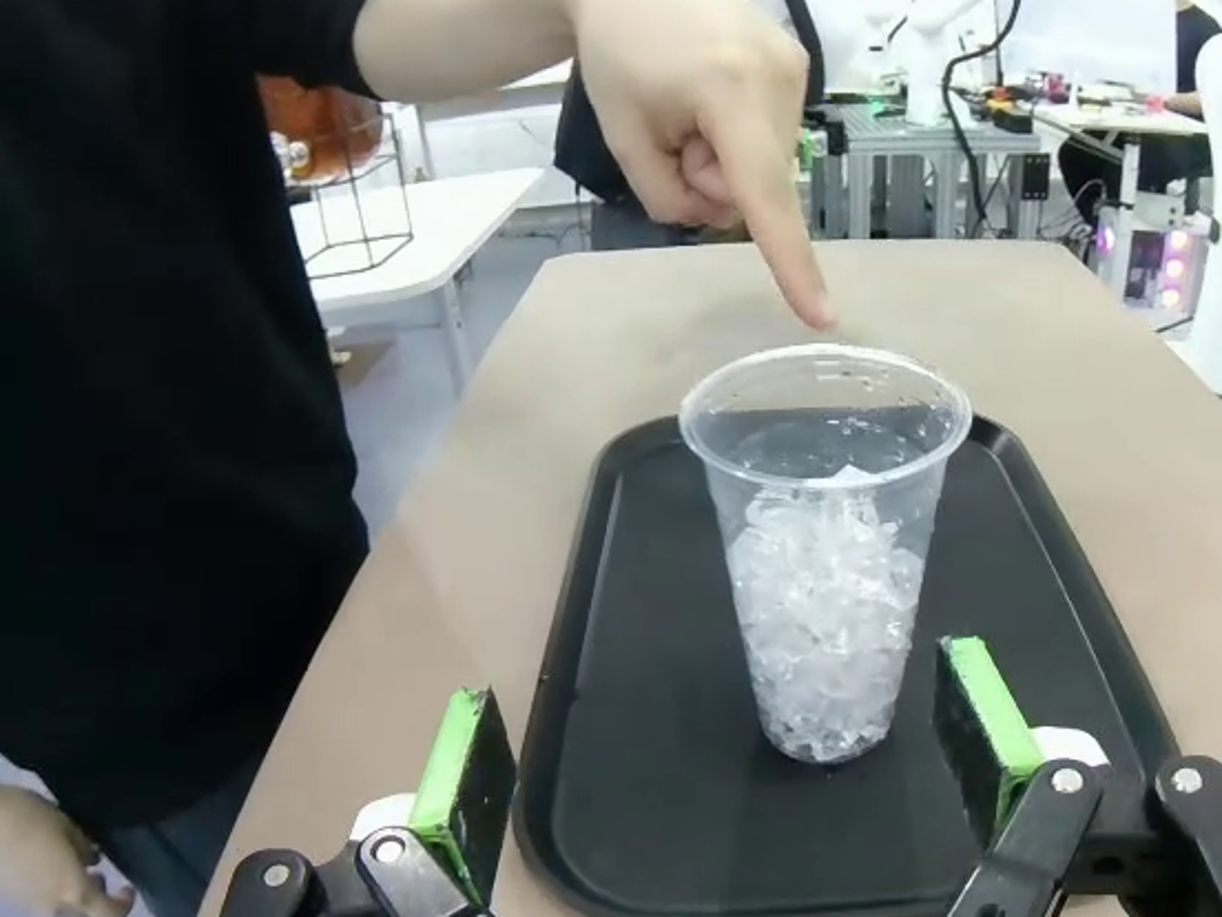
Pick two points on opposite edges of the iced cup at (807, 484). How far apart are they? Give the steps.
Actual span ~ 13.6 cm
Opposite edges: (754, 694), (842, 346)
Span in pixels = sqrt((842 - 754)**2 + (694 - 346)**2) = 359 px
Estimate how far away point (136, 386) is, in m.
0.320
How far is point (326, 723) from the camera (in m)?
0.333
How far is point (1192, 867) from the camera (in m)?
0.080
